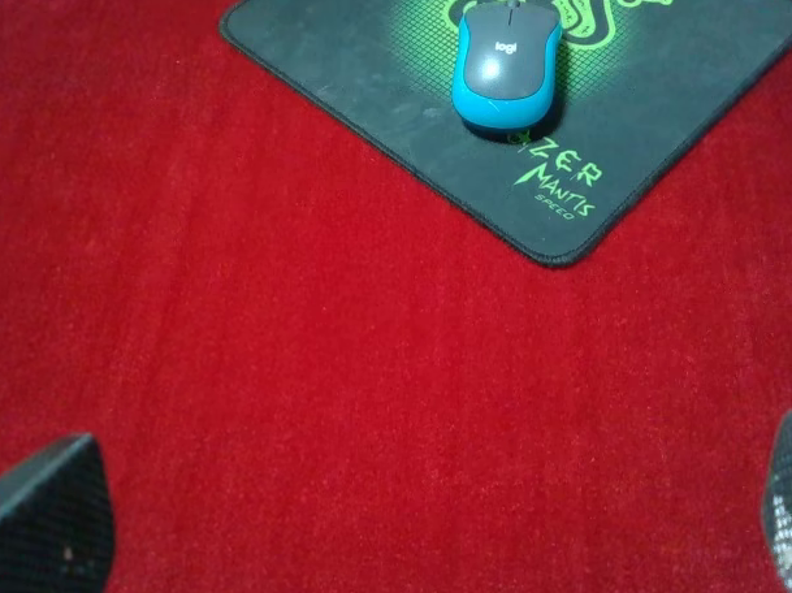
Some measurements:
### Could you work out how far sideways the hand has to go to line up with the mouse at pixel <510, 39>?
Right 54 mm.

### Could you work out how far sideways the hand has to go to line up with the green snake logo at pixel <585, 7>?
Right 108 mm.

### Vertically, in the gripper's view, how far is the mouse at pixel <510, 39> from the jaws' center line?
Up 32 mm.

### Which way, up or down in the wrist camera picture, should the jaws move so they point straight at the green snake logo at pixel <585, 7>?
Up.

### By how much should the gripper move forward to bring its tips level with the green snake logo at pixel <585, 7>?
Approx. 410 mm.

